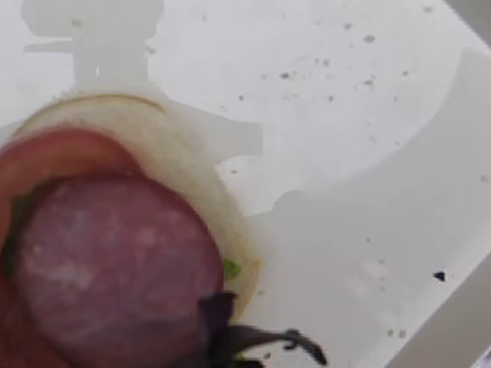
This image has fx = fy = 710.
### Scanning this image left to right, as in English, would you reach the meat patty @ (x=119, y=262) before or after the centre?
1) after
2) before
2)

### Where, left or right, would the meat patty be in a left-right mirrored copy of the picture?
1) left
2) right
2)

